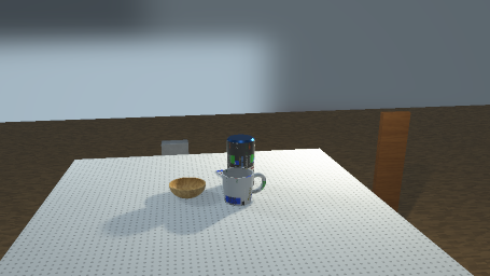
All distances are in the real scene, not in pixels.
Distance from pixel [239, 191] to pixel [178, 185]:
174mm
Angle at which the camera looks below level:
15 deg
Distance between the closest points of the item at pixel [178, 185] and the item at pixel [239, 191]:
46mm
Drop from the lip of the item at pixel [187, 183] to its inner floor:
21mm
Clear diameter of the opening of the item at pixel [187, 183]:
78mm
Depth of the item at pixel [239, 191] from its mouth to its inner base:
58mm
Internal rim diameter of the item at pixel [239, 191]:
66mm
